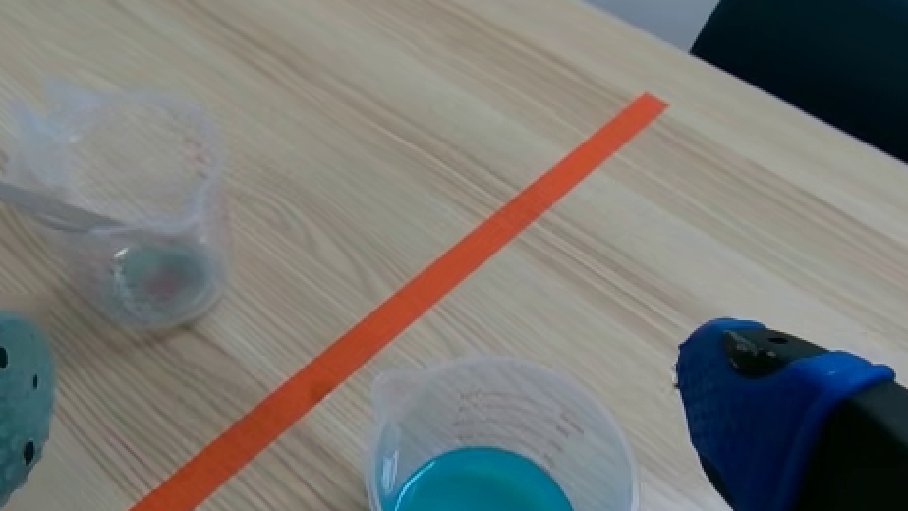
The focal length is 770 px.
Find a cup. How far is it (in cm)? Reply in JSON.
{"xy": [132, 156], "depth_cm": 38.9}
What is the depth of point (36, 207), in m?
0.336
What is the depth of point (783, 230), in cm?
46.3
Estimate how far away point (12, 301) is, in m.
0.398
